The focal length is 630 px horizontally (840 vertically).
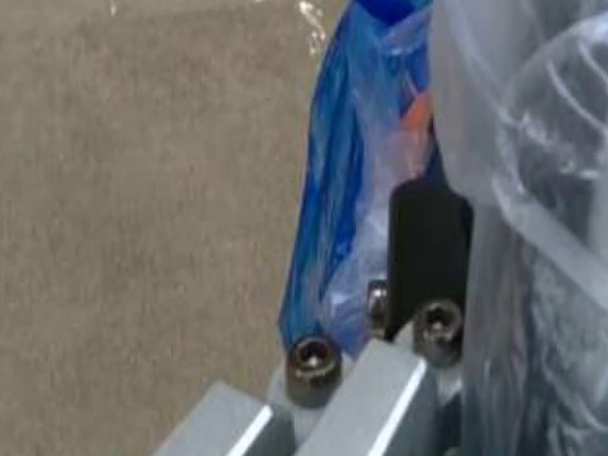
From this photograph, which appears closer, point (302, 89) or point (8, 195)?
point (8, 195)

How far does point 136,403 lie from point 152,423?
0.014 m

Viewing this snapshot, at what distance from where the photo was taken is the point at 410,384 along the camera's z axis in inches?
3.38

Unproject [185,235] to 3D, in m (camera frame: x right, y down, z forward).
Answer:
(-0.081, 0.003, 0.469)

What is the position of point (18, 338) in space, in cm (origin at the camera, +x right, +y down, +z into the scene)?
(-17.6, 5.1, 43.5)

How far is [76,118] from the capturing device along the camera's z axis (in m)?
0.476

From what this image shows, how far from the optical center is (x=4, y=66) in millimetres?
477

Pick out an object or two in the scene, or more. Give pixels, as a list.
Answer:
- crinkly clear liner (599, 27)

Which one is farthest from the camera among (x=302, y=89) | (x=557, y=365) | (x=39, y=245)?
(x=302, y=89)

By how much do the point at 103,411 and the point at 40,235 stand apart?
9.8cm

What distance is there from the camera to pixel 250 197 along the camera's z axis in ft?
1.598

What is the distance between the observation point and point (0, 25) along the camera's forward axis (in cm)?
48.5

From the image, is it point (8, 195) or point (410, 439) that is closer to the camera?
point (410, 439)

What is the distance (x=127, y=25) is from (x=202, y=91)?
0.068m

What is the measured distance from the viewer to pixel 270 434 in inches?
3.39

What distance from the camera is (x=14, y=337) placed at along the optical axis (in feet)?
1.426

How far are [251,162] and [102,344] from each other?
0.458ft

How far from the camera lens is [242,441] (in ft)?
0.272
